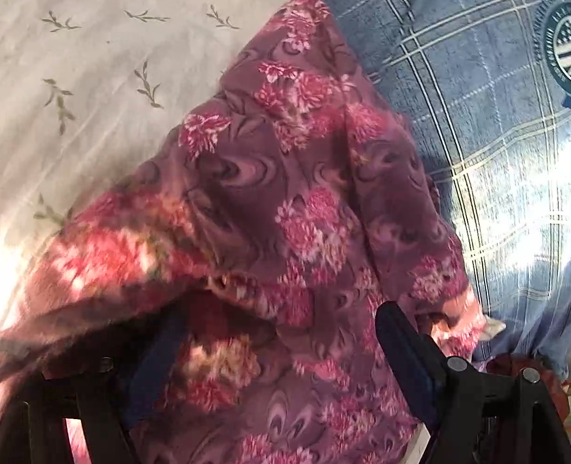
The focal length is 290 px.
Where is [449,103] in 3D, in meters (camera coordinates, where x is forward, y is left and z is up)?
(0.260, -0.183, 0.142)

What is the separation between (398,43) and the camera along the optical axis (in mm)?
230

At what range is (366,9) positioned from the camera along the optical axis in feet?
0.70

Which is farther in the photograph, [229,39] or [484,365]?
[484,365]

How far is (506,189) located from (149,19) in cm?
42.8

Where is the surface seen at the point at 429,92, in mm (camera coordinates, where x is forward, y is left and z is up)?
(257, -157, 150)

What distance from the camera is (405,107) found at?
10.82 inches

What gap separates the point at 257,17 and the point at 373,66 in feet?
0.49

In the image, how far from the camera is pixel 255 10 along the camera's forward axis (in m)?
0.16

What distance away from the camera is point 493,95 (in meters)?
0.24

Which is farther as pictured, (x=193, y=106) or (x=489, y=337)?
(x=489, y=337)

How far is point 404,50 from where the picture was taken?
23.4 cm

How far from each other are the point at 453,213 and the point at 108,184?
0.39m

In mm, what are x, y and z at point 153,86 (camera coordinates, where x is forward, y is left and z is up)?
(111, 61, 67)

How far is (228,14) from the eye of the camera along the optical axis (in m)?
0.14

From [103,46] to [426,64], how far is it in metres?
0.29

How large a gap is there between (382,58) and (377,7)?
2.21 inches

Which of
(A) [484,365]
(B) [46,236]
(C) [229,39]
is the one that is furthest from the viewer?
(A) [484,365]

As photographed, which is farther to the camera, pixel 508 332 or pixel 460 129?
pixel 508 332

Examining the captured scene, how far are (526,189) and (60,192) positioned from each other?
0.48 meters

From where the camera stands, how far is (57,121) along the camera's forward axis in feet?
0.26

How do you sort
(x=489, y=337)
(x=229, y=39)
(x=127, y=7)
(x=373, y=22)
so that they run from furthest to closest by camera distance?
(x=489, y=337) > (x=373, y=22) > (x=229, y=39) > (x=127, y=7)

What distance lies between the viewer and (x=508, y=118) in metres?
0.25
